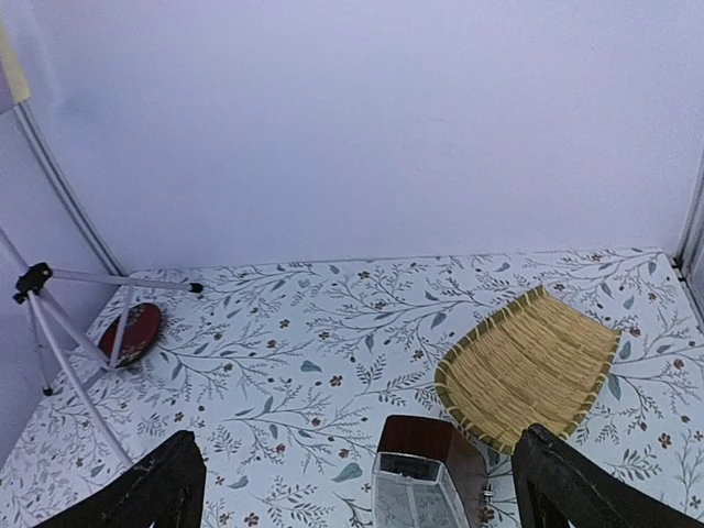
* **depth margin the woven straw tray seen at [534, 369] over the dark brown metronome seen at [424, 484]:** 21.5 cm.
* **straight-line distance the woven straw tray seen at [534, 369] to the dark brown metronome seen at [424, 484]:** 27.4 cm.
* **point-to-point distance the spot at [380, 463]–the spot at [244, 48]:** 48.7 cm.
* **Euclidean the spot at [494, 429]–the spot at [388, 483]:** 20.4 cm.
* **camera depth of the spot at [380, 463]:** 17.7 cm.
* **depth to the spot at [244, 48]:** 42.6 cm.
